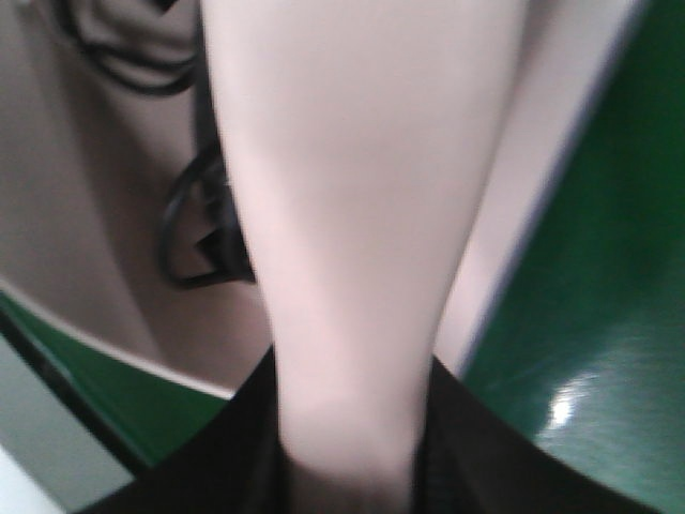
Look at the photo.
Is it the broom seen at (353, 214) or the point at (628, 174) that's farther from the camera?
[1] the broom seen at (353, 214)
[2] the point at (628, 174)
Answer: [2]
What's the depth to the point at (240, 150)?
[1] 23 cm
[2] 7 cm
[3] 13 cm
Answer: [2]
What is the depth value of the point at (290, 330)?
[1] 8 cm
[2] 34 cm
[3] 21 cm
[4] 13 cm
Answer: [1]
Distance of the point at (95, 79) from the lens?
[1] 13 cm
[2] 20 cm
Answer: [2]
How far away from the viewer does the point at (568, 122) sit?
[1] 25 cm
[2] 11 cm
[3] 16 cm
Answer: [3]
